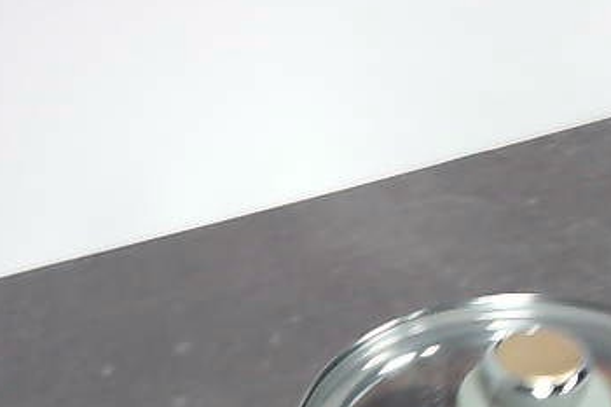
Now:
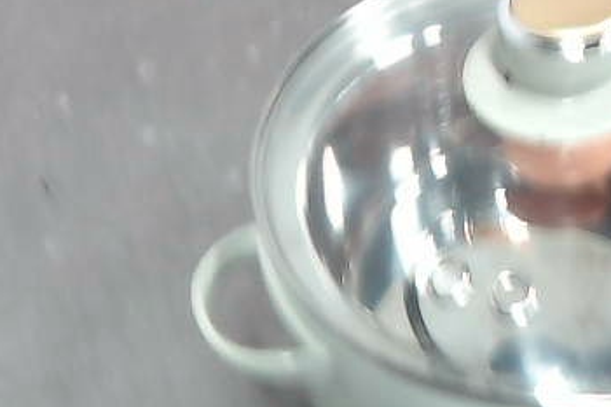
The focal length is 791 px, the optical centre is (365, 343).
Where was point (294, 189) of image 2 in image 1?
out of view
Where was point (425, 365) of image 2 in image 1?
out of view
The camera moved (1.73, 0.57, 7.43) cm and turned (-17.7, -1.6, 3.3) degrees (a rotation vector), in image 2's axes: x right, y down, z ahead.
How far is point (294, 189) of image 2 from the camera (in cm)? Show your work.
In image 1: out of view, so can't triangulate
Depth ≈ 32.8 cm
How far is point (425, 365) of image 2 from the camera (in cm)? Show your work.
In image 1: out of view, so can't triangulate
Depth ≈ 26.8 cm
